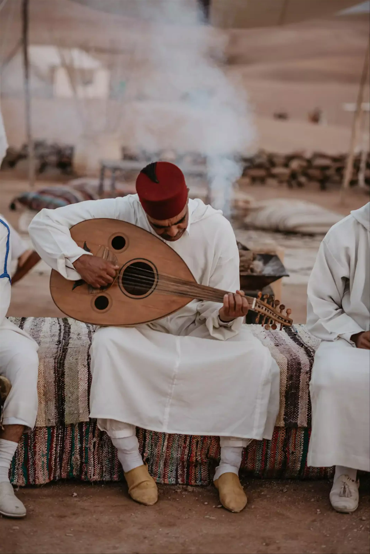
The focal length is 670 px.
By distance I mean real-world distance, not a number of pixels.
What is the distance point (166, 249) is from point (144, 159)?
15.1 feet

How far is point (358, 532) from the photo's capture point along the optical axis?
292cm

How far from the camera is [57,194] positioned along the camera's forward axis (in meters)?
7.80

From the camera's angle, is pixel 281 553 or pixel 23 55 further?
pixel 23 55

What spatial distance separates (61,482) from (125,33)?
554 centimetres

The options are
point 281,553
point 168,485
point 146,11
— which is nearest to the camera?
point 281,553

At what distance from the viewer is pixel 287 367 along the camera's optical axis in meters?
3.44

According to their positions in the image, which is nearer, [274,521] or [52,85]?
[274,521]

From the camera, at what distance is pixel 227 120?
25.4 ft

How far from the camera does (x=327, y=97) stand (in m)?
7.77

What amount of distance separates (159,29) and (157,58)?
32 centimetres

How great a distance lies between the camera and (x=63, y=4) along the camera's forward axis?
736cm

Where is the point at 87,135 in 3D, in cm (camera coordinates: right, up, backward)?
(-112, 164, -768)

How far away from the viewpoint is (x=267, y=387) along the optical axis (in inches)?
129

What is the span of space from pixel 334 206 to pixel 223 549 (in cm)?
587

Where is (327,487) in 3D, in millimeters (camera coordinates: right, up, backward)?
(732, -1079, -3416)

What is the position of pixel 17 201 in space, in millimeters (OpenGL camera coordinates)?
(-1948, 883, -7766)

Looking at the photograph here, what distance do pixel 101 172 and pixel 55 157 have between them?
57 cm

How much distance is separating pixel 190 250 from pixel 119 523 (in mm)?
1409

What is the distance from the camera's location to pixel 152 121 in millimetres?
7695

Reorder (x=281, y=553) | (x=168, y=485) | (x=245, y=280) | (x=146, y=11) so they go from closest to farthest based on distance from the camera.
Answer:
(x=281, y=553) < (x=168, y=485) < (x=245, y=280) < (x=146, y=11)

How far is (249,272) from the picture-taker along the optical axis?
461cm

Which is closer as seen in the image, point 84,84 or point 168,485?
point 168,485
